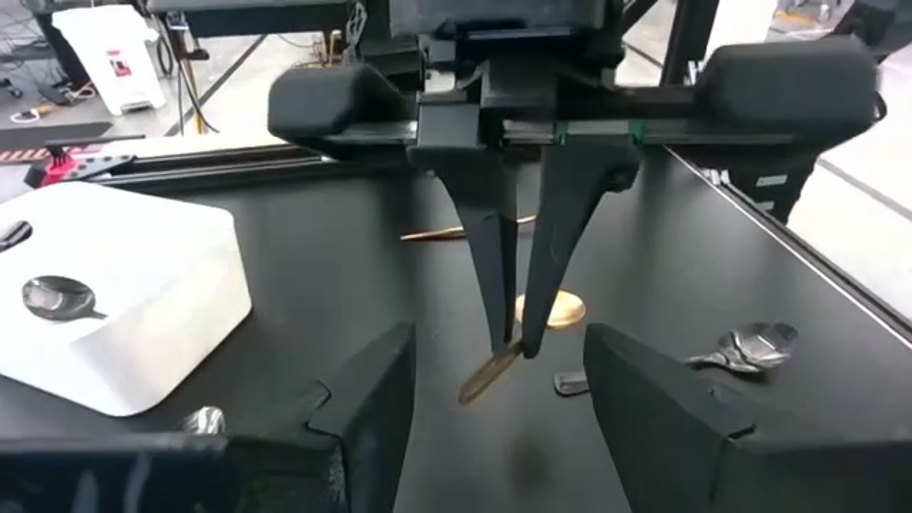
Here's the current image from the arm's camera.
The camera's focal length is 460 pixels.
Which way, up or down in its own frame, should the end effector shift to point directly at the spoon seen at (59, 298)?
Down.
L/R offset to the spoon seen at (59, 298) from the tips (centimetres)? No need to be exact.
32 cm left.
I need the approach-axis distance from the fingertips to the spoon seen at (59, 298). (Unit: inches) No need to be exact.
Roughly 9 in.
